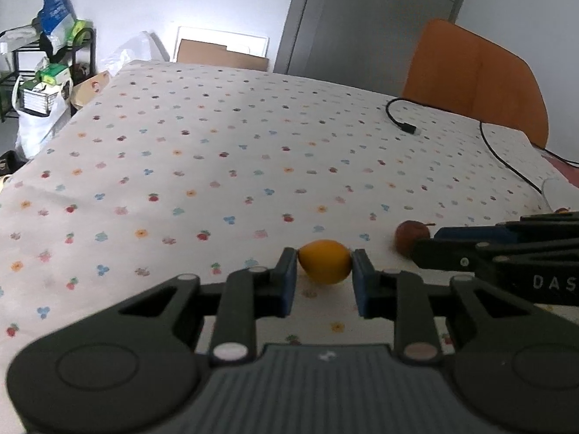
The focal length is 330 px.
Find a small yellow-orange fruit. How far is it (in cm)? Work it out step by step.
Location: (325, 261)
Edge pixels: (321, 239), (329, 285)
Span in pixels = √((329 - 321)² + (285 - 239)²) = 47 px
True span ≈ 2.3 cm
Depth = focal length · true span / span in pixels = 330 · 2.3 / 47 = 16.1 cm
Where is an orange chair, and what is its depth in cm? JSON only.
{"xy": [474, 80], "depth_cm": 72.9}
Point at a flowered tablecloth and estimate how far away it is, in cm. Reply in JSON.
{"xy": [243, 168], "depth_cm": 24.1}
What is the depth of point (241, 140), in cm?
27.3
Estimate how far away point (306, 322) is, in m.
0.152
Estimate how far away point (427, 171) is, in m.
0.322
